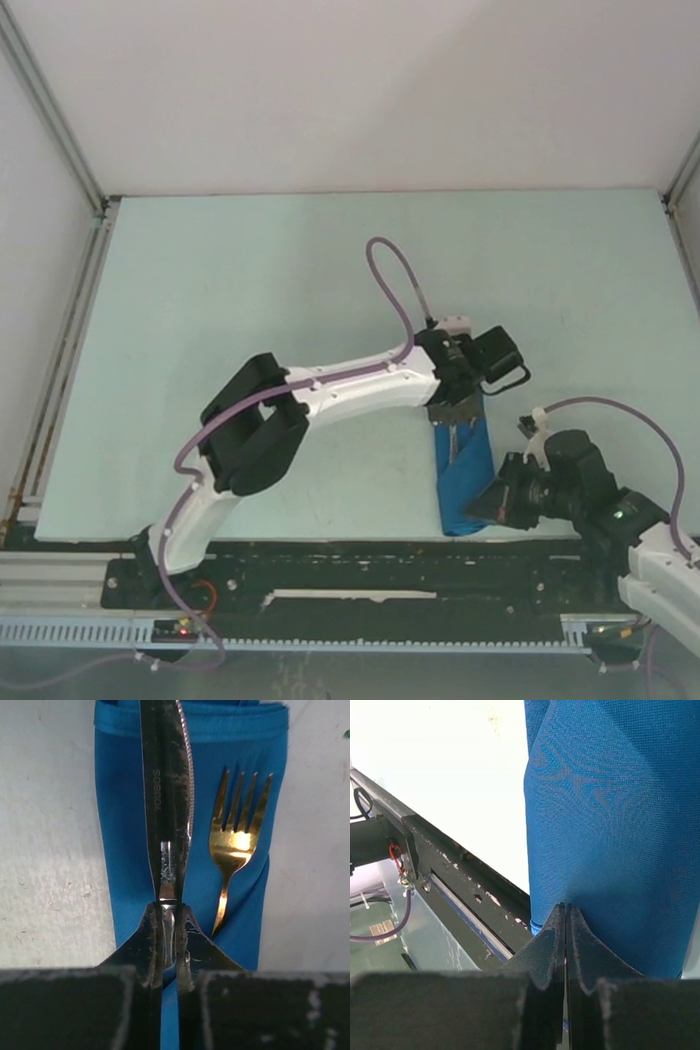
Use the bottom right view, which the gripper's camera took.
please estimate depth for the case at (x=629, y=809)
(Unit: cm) The depth is 10.0 centimeters.
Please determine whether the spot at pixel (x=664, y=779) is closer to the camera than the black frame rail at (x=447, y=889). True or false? true
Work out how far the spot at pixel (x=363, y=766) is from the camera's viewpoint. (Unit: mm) 567 millimeters from the camera.
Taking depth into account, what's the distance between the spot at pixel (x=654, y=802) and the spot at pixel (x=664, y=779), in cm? Roughly 0.8 centimeters.
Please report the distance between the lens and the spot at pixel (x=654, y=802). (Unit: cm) About 9.3 centimeters from the camera.
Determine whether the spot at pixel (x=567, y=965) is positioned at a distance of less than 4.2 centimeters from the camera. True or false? false
